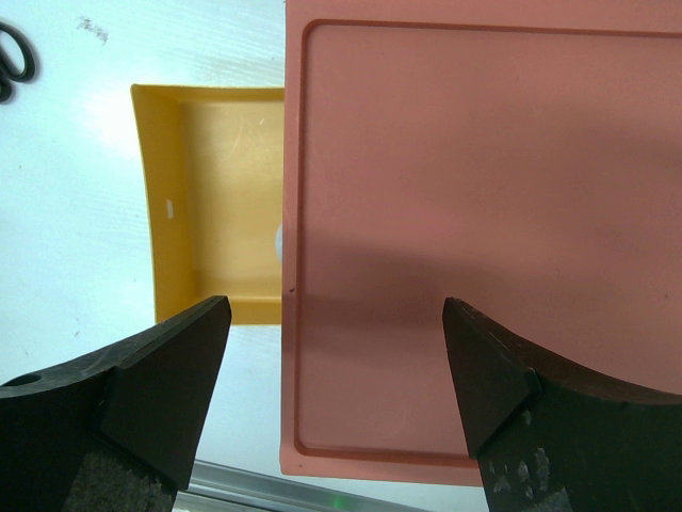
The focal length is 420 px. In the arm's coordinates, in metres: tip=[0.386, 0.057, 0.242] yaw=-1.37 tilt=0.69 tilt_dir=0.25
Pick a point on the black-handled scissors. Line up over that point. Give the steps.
Black-handled scissors: pixel (25, 75)
Spot straight below the gripper: (336, 297)
Offset right in the image ≈ -0.277 m
Offset up in the image ≈ 0.128 m
Image right, in the arm's axes = (cos(yaw), sin(yaw)) = (cos(-1.37), sin(-1.37)) = (0.199, -0.980)
Image up, in the arm's axes = (-sin(yaw), cos(yaw)) = (0.980, 0.199)
Move = offset right × image right + offset up × image up = -0.277 × (0.199, -0.980) + 0.128 × (0.980, 0.199) = (0.070, 0.297) m
Target = tip + move = (0.386, 0.057) + (0.070, 0.297) = (0.456, 0.354) m
Distance to move = √(0.070² + 0.297²) = 0.305 m
Lined up before the move (within 0.02 m)? 0.305 ≥ 0.02, so no
